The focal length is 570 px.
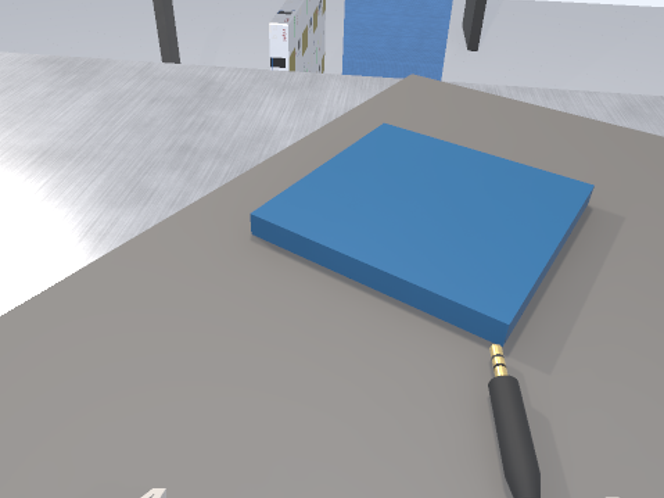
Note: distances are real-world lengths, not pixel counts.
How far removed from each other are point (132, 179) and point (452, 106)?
0.585 feet

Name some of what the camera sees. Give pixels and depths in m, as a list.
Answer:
- plug (513, 434): 0.139 m
- tile (430, 225): 0.208 m

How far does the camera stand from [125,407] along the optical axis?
0.152 m

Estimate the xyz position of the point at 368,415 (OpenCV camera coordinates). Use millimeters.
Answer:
(10, 44, 152)

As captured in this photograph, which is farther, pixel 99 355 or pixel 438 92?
pixel 438 92

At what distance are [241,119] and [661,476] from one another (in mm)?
241

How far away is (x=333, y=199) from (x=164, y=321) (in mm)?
80

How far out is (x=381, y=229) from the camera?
0.205 m

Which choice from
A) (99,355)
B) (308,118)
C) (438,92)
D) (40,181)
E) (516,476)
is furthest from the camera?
(438,92)

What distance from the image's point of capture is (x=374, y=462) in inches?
5.54

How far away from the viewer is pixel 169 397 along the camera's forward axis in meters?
0.155

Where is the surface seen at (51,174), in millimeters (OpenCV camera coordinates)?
(-124, -33, 251)

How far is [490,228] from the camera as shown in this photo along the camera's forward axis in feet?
0.680

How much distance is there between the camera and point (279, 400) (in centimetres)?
15.5

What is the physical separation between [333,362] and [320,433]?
0.024m

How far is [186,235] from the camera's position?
0.215 m

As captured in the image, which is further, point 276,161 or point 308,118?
point 308,118

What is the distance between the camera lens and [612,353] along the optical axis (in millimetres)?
172
